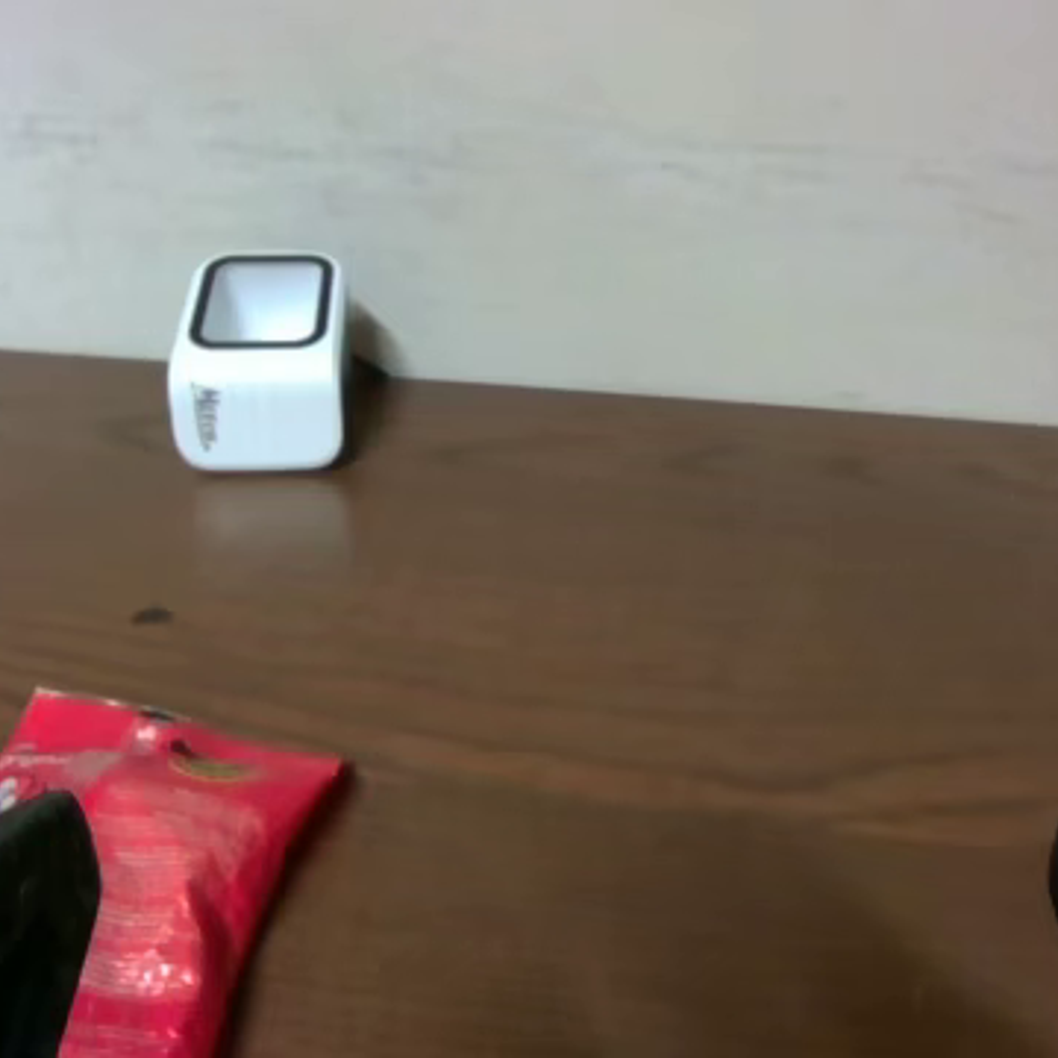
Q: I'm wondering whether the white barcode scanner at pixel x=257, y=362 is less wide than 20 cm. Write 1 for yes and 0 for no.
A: 1
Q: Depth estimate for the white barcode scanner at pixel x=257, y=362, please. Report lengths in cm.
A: About 47.8 cm.
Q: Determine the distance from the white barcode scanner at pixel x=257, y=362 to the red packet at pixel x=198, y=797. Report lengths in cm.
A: About 26.6 cm.
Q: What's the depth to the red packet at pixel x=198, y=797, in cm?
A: About 27.1 cm.
